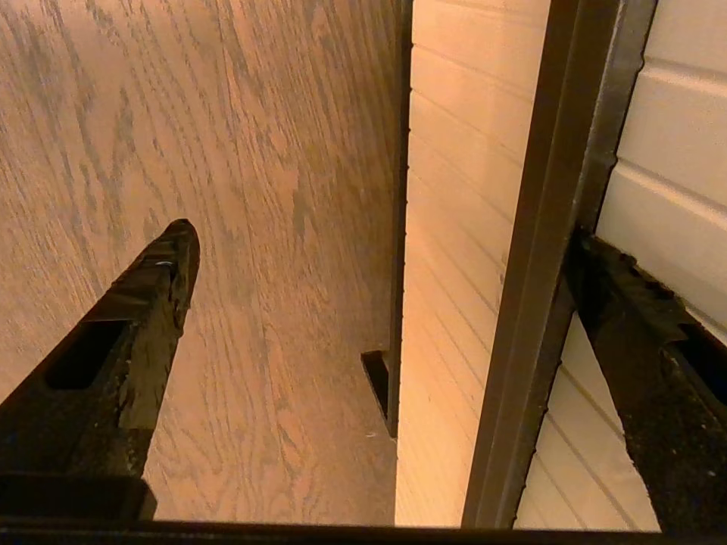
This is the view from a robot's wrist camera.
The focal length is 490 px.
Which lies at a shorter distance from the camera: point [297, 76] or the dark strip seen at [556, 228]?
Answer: The closer one is the dark strip seen at [556, 228].
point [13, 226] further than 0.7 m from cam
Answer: No
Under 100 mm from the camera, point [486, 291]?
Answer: No
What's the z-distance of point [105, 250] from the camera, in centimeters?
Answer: 36.9 cm.
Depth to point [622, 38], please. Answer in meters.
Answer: 0.103 m or so.
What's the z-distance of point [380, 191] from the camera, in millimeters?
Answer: Roughly 404 mm.
